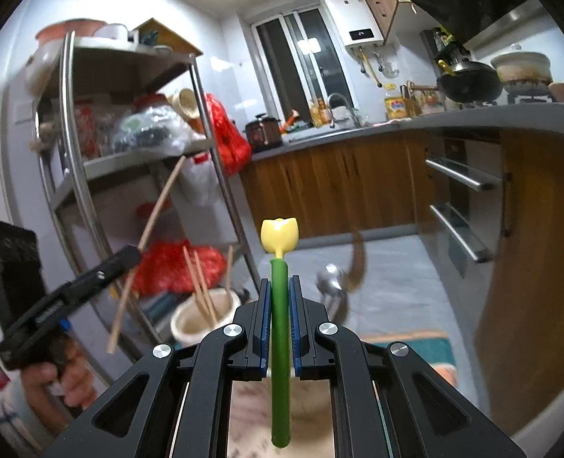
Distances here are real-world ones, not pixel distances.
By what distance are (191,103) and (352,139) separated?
102.1 cm

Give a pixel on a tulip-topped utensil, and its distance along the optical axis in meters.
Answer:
(280, 281), 0.120 meters

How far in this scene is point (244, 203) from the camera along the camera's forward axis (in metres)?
1.719

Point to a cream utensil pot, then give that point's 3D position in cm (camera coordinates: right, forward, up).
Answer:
(206, 315), at (-9.0, 25.2, -10.3)

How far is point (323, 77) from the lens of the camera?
5.881ft

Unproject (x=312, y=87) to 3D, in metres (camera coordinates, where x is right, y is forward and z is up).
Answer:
(0.283, 1.861, 1.326)

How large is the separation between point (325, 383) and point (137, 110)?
98.3cm

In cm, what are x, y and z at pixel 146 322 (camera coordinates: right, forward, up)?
(-32.4, 45.3, -22.6)

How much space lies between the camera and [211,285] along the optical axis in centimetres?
66.2

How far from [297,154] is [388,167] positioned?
0.610 meters

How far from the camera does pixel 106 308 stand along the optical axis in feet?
1.705

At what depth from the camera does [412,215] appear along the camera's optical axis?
55.88 inches

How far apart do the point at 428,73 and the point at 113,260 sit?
2033 mm

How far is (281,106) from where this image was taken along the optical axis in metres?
2.019

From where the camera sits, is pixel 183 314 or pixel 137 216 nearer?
pixel 183 314

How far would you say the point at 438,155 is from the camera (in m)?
0.742

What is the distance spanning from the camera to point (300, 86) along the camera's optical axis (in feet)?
6.188

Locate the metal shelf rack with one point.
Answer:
(79, 160)

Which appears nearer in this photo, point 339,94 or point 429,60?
point 429,60

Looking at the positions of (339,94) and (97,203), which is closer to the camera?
(97,203)
